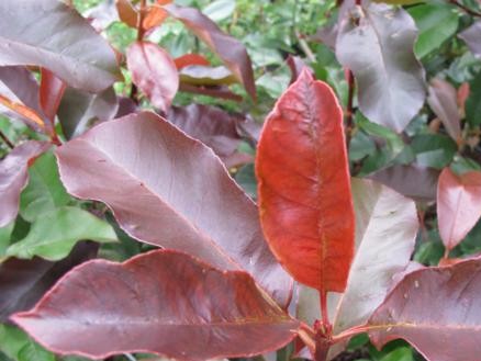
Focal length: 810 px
Input: farther from camera: the point at <199, 71> or the maroon leaf near <158, 312>?
Output: point at <199, 71>
Input: What's the range from the camera to the point at <90, 189>? (in centimetres)
Output: 27.2
Input: What's the range from the camera to the point at <368, 263>? (in centimetres)
Output: 30.5
Input: is the point at <69, 333> closer than 41 cm to the camera
Write 1 for yes and 0 for no.
Output: 1
